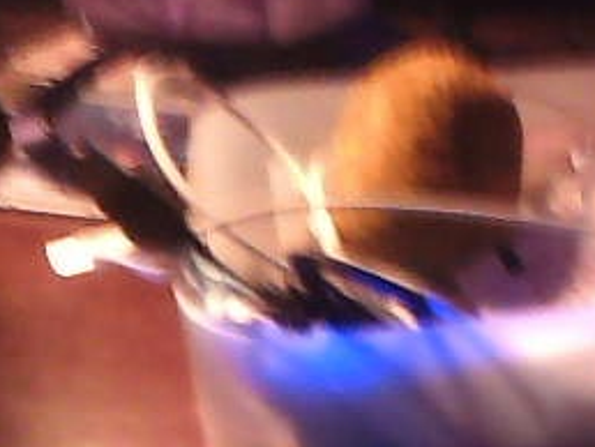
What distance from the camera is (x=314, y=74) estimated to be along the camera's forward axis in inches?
23.02

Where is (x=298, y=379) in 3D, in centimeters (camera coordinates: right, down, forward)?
(0.0, 3.5, 23.8)

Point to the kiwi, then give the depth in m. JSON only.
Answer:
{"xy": [425, 157], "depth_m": 0.287}

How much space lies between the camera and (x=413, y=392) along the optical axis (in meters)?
0.238

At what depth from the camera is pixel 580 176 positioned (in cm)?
31.7

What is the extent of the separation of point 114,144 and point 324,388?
0.306 metres

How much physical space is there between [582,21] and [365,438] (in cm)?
46.5

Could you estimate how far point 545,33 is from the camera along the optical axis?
0.633 metres

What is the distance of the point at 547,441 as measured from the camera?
0.247m

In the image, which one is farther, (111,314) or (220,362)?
(111,314)

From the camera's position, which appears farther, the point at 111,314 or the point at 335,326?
the point at 111,314

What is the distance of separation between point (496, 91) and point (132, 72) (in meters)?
0.309

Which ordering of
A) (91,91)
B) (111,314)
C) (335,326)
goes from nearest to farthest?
(335,326) → (111,314) → (91,91)

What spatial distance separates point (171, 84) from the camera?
567 mm

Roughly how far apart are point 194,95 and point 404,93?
279 mm

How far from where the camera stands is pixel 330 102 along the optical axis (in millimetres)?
368

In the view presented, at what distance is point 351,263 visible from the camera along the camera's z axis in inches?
9.69

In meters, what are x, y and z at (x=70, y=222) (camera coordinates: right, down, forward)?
(-0.097, 0.001, 0.477)
